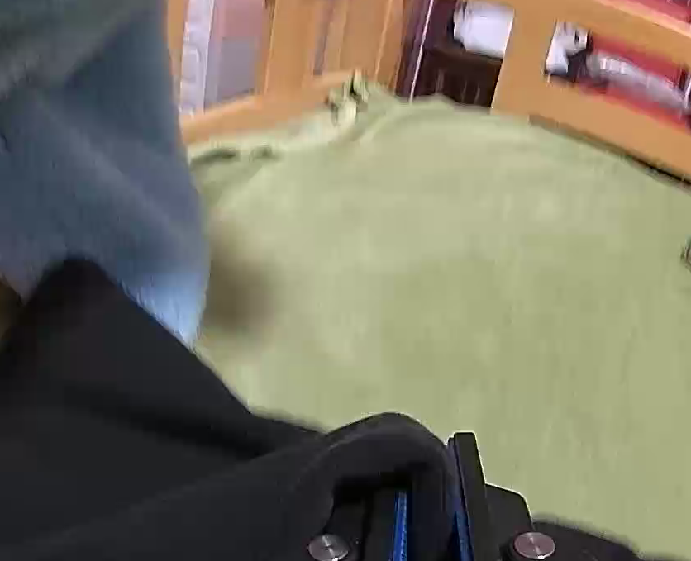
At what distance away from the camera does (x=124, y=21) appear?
234mm

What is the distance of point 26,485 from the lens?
17.7 cm

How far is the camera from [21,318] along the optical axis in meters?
0.215

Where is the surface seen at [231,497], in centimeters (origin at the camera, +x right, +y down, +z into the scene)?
(-3.1, 5.5, 12.1)

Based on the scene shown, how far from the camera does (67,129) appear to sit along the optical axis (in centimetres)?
24.0

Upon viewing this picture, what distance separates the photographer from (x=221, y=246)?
0.376 meters

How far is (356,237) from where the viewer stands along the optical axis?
0.410 meters

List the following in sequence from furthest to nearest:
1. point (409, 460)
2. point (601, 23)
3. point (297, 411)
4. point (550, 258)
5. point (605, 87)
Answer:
1. point (605, 87)
2. point (601, 23)
3. point (550, 258)
4. point (297, 411)
5. point (409, 460)

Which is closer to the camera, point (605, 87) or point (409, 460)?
point (409, 460)

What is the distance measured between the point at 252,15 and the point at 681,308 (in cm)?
54.4

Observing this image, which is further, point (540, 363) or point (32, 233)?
point (540, 363)

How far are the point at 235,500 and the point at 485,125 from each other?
63.8cm

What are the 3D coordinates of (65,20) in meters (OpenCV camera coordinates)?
(-0.105, -0.094, 0.146)

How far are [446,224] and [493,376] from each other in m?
0.188

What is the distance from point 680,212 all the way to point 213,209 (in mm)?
540

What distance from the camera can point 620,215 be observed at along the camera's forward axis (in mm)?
514

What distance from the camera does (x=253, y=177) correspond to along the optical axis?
483 millimetres

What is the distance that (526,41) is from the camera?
25.00 inches

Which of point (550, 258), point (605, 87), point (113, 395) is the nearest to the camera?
point (113, 395)

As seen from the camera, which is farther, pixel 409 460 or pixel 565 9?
pixel 565 9

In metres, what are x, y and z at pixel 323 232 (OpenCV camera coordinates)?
(-0.018, -0.038, 0.408)

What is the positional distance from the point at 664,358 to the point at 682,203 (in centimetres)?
34.8

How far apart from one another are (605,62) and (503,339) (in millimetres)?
1409
